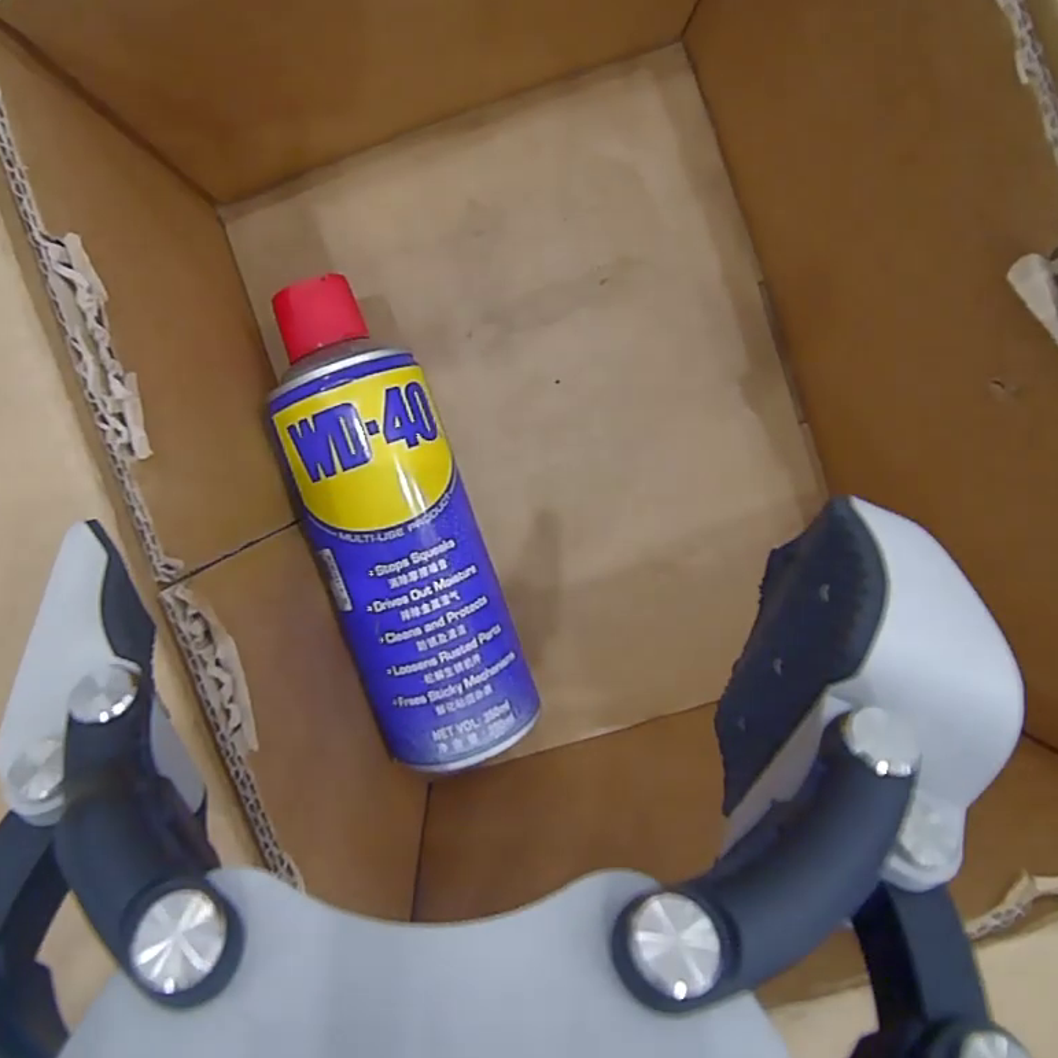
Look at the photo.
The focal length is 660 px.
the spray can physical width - 0.063 metres
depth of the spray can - 0.239 metres
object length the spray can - 0.195 metres
